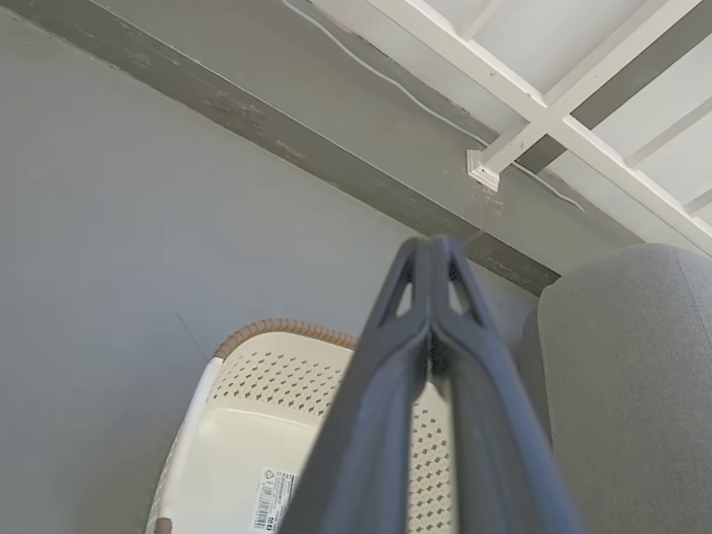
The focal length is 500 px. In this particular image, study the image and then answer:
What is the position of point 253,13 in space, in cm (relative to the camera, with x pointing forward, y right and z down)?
(75.8, -15.9, -39.6)

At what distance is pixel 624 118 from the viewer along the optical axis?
3.157 feet

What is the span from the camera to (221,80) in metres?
0.654

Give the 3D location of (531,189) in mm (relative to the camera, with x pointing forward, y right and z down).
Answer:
(977, 363, -159)

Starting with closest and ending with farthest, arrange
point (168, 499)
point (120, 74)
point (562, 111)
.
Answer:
point (168, 499), point (120, 74), point (562, 111)

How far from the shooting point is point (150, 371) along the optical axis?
1.696 ft

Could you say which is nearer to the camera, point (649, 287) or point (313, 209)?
point (649, 287)

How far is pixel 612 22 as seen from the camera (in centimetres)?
85.4

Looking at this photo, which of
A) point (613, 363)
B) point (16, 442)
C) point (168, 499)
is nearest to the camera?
point (168, 499)

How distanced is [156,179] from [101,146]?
0.230 feet

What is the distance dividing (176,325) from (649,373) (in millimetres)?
516

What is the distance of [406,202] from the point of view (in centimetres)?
77.6

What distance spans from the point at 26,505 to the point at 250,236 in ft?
1.132

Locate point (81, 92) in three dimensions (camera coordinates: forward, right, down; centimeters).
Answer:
(61.9, -33.4, -21.4)

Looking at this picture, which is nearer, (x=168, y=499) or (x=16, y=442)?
(x=168, y=499)

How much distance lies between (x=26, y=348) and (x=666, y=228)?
4.190 feet

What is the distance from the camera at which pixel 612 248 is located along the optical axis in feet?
3.450

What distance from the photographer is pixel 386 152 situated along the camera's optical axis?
2.520 feet

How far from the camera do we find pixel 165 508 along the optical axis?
0.334 m

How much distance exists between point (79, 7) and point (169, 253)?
0.323 meters

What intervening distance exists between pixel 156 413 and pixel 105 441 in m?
0.047

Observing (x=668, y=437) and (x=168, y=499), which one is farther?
(x=668, y=437)

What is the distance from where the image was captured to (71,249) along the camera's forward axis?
0.531 metres
